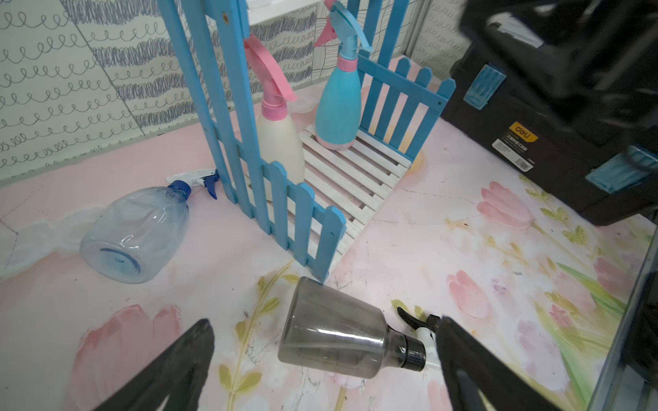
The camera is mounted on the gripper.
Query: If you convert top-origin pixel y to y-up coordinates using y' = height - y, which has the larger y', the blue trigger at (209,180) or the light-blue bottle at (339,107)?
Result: the light-blue bottle
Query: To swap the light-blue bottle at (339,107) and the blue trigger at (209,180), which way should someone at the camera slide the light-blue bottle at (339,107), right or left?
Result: left
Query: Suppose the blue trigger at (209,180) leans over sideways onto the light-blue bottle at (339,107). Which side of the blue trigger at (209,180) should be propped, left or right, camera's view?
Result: right
